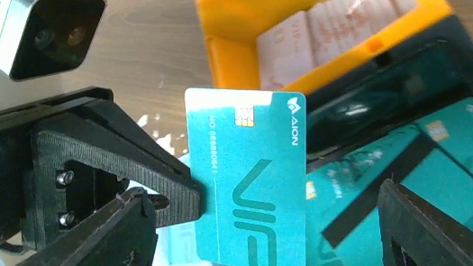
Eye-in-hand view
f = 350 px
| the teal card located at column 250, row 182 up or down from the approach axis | Down. |
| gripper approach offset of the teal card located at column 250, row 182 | 0.05 m. |
